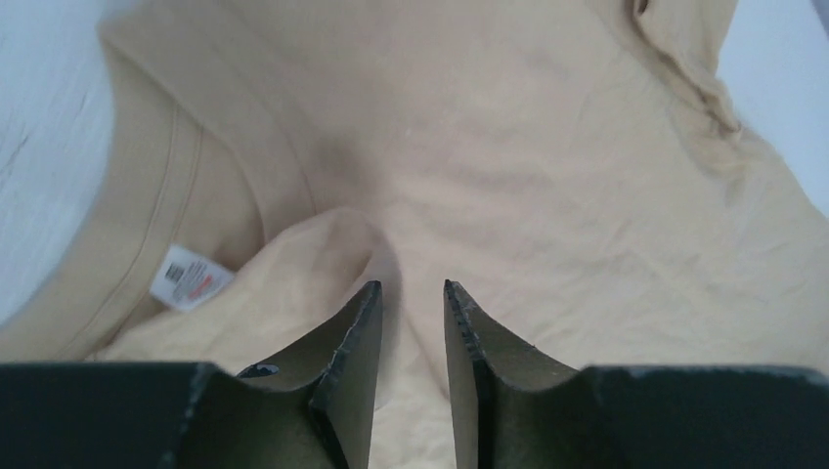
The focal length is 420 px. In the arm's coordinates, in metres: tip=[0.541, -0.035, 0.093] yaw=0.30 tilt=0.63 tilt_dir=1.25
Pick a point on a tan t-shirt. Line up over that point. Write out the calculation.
Tan t-shirt: at (519, 126)
Spot straight below the gripper: (367, 241)
Offset right in the image: about 0.092 m
Offset up in the image: about 0.047 m
Image right, in the arm's axes = (cos(yaw), sin(yaw)) = (cos(0.30), sin(0.30)) = (0.955, 0.296)
Image up, in the arm's axes = (-sin(yaw), cos(yaw)) = (-0.296, 0.955)
Move = offset right * image right + offset up * image up = 0.092 * (0.955, 0.296) + 0.047 * (-0.296, 0.955) = (0.074, 0.072) m
Goal = tip + move = (0.541, -0.035) + (0.074, 0.072) = (0.615, 0.037) m
Length of the move = sqrt(0.074^2 + 0.072^2) = 0.103 m
Lined up already (within 0.02 m)? 0.103 >= 0.02, so no
